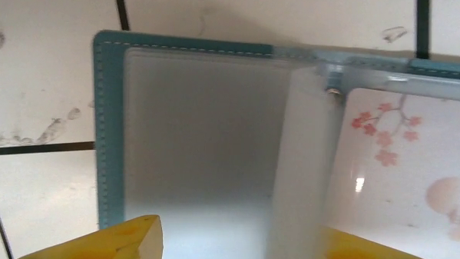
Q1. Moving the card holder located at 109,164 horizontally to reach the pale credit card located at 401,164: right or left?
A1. right

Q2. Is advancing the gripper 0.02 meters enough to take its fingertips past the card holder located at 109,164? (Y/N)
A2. N

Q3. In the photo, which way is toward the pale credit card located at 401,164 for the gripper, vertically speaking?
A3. up

